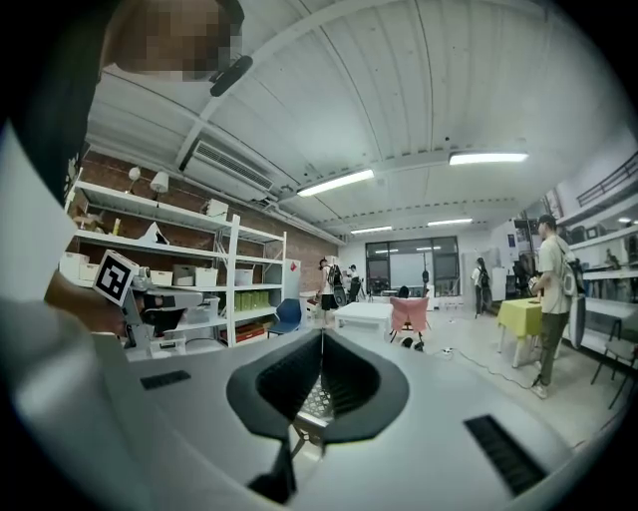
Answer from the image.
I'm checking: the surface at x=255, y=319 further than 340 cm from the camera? No.
